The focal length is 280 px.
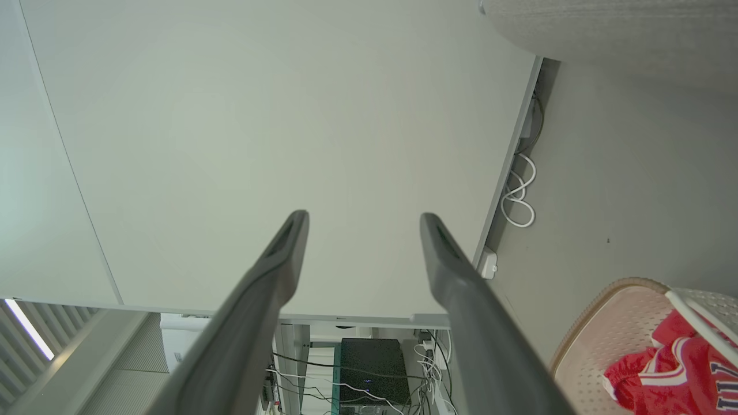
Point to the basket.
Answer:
(611,334)

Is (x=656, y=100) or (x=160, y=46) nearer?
(x=656, y=100)

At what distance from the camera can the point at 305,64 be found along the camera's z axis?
63.0 centimetres

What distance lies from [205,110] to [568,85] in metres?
0.857

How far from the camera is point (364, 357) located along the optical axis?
7.131ft

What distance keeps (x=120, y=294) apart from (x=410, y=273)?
0.973 metres

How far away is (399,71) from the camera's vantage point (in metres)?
0.646

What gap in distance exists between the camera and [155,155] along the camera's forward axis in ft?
2.312

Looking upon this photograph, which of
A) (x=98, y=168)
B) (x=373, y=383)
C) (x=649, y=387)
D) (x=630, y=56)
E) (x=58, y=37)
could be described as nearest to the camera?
(x=630, y=56)

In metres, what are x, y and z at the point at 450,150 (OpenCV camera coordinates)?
(0.222, -0.148, 0.742)

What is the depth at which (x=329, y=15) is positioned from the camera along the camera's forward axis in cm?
58.8

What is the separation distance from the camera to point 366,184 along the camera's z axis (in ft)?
2.546

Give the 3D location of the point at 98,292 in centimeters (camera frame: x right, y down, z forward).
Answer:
(-90.1, 29.0, 91.5)

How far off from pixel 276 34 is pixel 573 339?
0.787 m

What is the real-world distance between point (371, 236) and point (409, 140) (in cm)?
30.8

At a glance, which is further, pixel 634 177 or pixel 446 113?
pixel 446 113

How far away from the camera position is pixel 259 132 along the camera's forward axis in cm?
69.5

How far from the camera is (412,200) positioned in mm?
806
